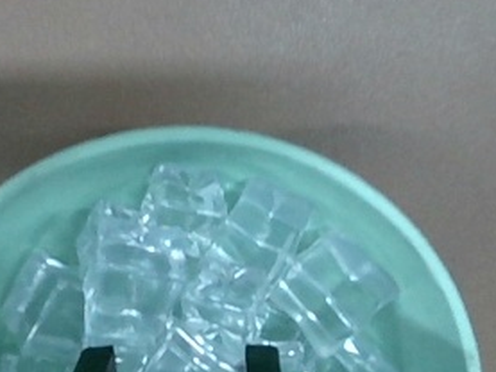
What width must the gripper clear to close on the ice at (333, 290)?
Answer:
roughly 2.6 centimetres
Looking at this photo, what's the depth of the ice at (333, 290)?
Answer:
roughly 18.2 centimetres
